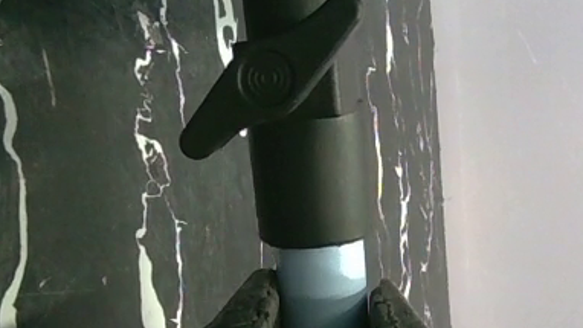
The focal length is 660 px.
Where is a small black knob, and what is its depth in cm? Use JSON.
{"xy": [269, 78], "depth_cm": 10.9}
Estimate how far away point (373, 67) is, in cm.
34.0
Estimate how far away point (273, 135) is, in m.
0.116
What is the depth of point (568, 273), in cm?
52.0
